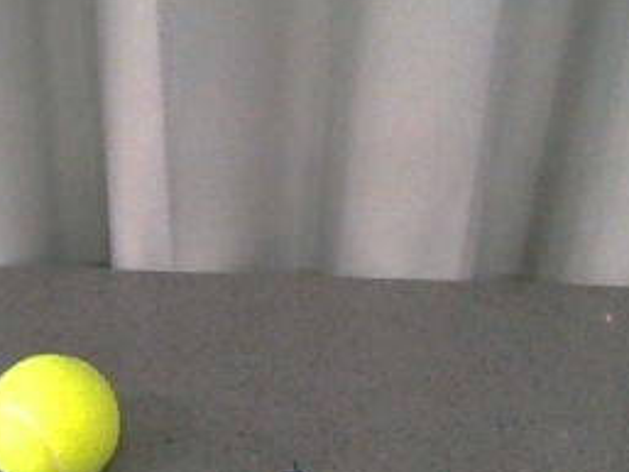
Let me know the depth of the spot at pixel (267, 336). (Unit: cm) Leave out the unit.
62.6
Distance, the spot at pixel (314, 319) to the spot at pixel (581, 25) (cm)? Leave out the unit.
25.6
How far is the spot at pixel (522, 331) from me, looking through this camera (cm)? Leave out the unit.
65.0
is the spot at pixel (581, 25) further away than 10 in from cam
Yes
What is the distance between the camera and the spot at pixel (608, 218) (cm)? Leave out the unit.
69.4
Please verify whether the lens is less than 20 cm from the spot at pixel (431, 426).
No
